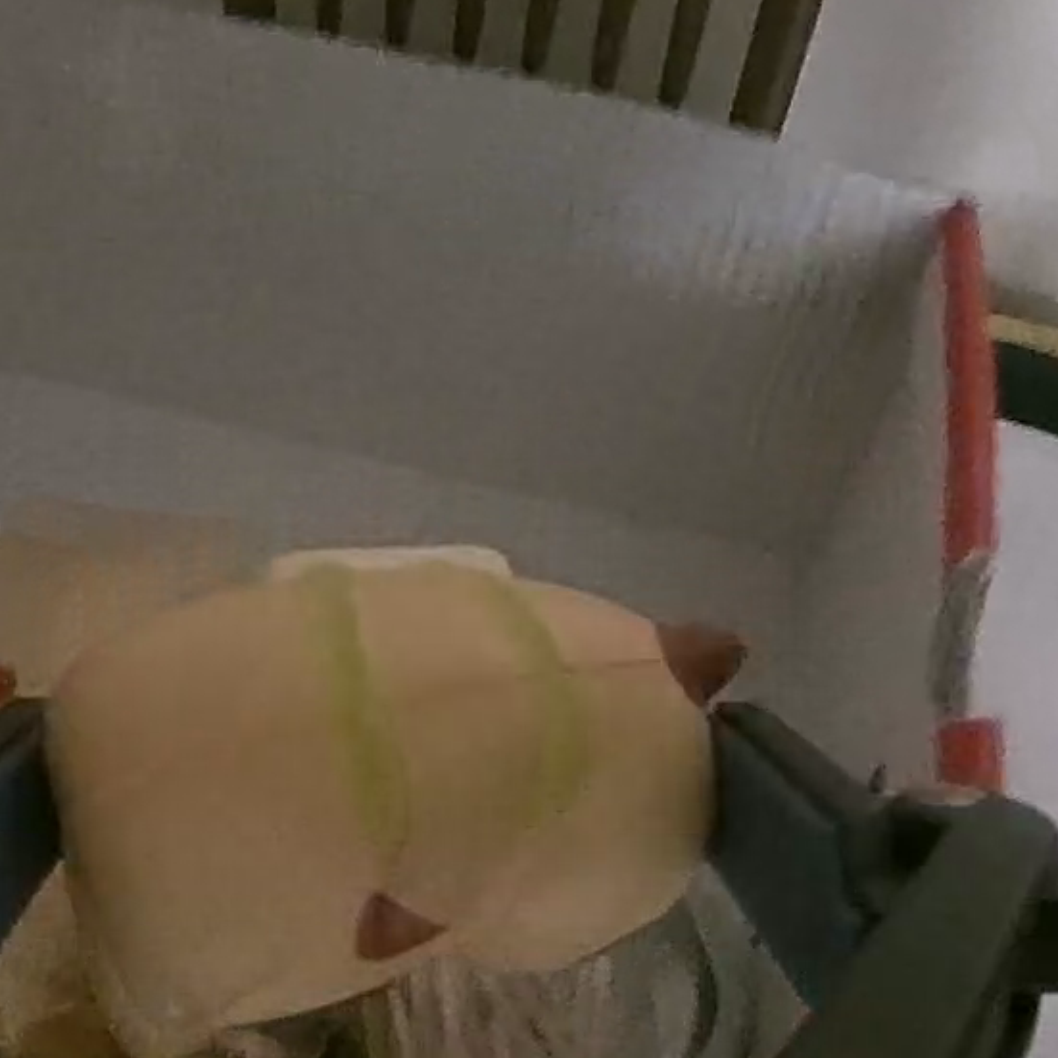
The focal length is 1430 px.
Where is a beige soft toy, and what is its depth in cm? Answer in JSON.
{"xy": [321, 776], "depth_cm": 11.8}
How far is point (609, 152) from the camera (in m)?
0.27
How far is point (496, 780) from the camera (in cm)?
12.1
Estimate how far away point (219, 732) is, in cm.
12.0
